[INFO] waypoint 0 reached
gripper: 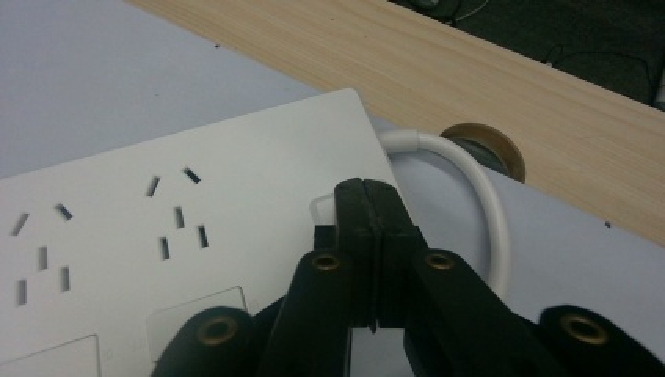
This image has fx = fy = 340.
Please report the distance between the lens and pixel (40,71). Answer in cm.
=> 17.1 cm
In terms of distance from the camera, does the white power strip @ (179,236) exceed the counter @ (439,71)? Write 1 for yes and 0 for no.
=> 0
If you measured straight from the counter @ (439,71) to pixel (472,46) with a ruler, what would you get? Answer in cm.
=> 3.1 cm
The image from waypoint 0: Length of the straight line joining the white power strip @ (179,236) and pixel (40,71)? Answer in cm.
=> 13.4 cm
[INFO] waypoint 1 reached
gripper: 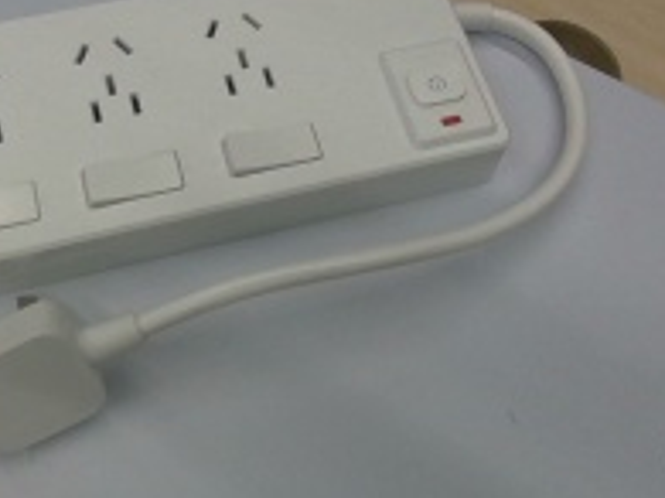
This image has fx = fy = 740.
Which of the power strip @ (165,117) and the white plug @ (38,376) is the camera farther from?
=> the power strip
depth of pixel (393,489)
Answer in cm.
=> 21.7 cm
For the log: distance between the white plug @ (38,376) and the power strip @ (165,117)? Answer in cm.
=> 9.1 cm
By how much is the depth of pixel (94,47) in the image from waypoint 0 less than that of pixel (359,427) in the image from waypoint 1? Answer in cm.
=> 4.6 cm
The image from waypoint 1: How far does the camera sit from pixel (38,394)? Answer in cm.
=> 19.2 cm
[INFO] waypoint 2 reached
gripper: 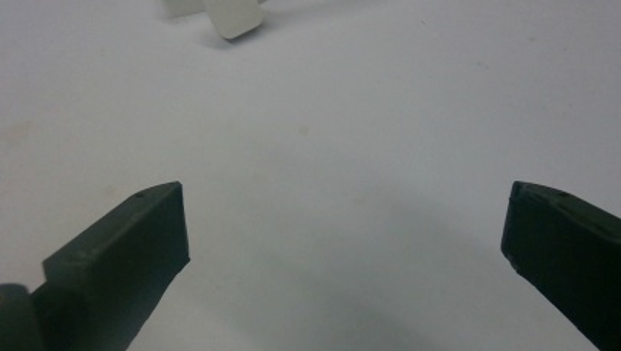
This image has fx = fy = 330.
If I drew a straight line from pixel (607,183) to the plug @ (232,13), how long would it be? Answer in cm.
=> 26.1 cm
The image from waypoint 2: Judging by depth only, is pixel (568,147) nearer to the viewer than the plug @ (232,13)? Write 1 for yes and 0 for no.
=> 1
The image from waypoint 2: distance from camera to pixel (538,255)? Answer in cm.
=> 7.9 cm
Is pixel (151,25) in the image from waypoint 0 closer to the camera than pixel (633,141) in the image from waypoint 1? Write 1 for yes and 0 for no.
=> 1
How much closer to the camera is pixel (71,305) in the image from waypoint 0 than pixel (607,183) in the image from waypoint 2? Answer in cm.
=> 8.1 cm
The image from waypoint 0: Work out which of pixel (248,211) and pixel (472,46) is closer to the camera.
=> pixel (248,211)
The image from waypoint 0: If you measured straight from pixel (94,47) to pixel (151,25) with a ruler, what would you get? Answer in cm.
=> 3.1 cm
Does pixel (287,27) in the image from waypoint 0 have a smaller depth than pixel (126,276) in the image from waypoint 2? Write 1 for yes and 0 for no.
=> 0
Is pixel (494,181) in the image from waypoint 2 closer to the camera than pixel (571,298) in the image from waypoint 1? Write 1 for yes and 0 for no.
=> 1
